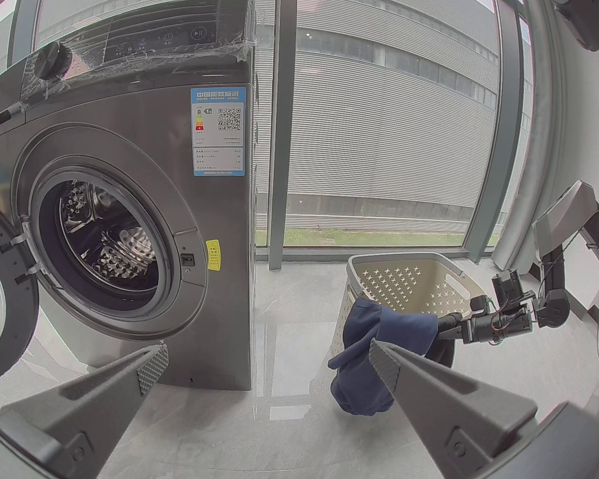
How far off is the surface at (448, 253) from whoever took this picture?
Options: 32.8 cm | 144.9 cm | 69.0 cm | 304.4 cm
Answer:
144.9 cm
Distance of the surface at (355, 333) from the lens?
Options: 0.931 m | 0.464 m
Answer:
0.464 m
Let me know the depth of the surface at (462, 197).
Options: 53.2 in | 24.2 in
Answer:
53.2 in
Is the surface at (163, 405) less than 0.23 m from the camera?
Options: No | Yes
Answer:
No
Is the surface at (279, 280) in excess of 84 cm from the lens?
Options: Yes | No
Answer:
Yes
